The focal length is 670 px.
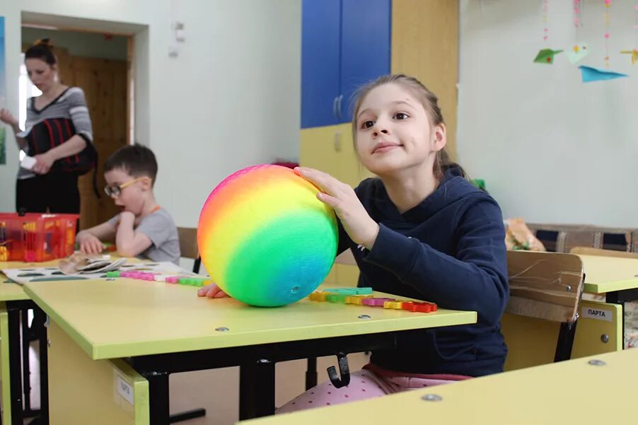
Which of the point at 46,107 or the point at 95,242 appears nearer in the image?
the point at 95,242

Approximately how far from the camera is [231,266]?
43.8 inches

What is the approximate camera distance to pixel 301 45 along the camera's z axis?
525 cm

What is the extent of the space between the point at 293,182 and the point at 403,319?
0.97ft

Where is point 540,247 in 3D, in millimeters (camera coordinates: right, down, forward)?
(1014, 162, 3049)

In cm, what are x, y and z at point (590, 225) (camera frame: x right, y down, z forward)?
(137, 6, 338)

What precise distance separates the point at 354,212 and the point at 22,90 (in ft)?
18.5

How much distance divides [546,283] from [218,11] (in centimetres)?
496

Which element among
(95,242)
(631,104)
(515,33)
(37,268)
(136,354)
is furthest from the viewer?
(515,33)

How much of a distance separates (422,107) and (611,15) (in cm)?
235

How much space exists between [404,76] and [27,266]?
1.34 meters

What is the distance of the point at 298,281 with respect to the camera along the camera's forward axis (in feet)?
3.69

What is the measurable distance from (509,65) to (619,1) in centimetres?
76

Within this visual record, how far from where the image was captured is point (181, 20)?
5.69 metres

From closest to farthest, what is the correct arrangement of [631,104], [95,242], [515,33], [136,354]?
[136,354] < [95,242] < [631,104] < [515,33]

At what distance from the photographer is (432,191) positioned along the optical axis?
1521 millimetres

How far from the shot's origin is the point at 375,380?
4.68 ft

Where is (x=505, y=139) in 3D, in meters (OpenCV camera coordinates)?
(1.11, -0.43, 3.95)

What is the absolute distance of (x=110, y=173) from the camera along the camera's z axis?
110 inches

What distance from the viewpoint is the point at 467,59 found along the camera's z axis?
4215mm

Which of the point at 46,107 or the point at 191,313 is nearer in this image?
the point at 191,313

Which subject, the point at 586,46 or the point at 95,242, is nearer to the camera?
the point at 95,242

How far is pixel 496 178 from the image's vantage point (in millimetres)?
4012
